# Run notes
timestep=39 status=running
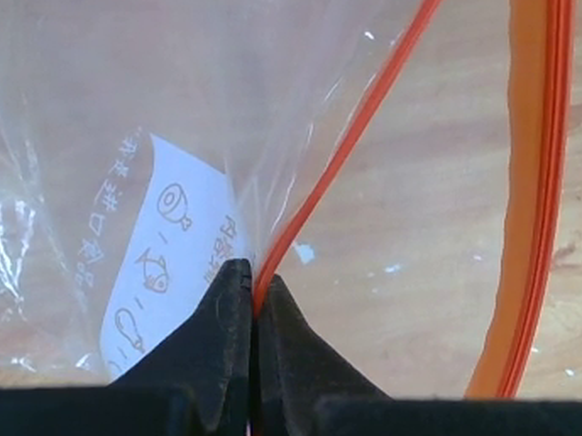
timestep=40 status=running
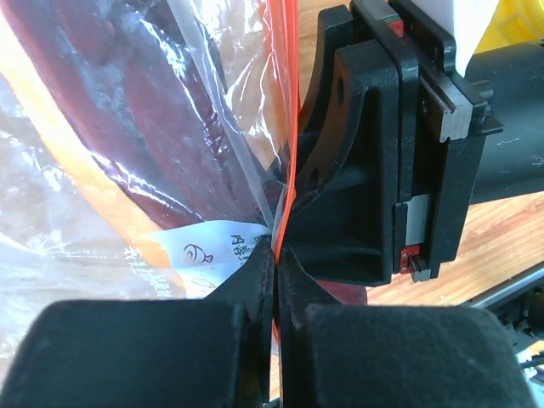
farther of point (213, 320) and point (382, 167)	Point (382, 167).
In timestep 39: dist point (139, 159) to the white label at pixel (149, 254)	4 cm.
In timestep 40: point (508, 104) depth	10 cm.
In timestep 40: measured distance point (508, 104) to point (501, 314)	42 cm.
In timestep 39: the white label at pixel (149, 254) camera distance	30 cm.
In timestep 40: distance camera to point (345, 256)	15 cm.
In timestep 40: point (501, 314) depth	42 cm.
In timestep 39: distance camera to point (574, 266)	31 cm.
